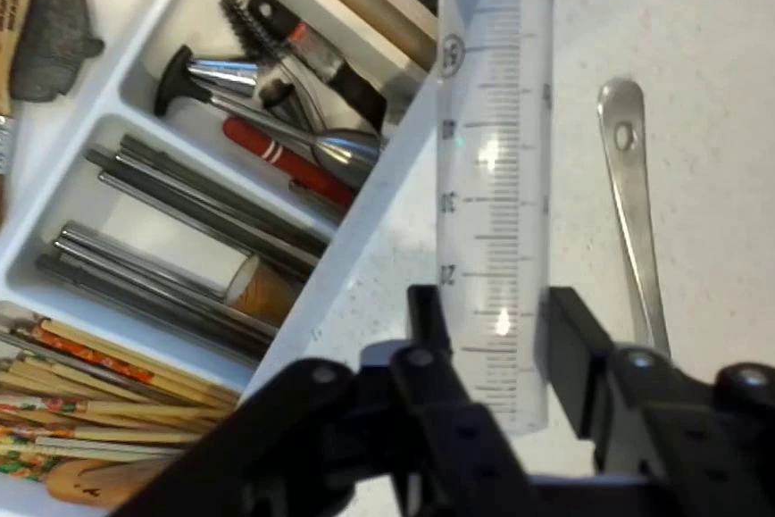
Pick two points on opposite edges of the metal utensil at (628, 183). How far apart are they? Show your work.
Real size: about 15.5 cm
Edges: (617, 79), (644, 332)
Size in the image = sqrt((644 - 617)^2 + (332 - 79)^2) = 254 px
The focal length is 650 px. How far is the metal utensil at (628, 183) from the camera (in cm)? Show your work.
Depth = focal length * real size / size in the image = 650 * 15.5 / 254 = 39.7 cm
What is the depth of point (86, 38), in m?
0.37
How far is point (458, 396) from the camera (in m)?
0.11
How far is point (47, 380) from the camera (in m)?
0.40
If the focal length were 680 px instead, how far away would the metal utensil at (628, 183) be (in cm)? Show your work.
Depth = focal length * real size / size in the image = 680 * 15.5 / 254 = 41.5 cm
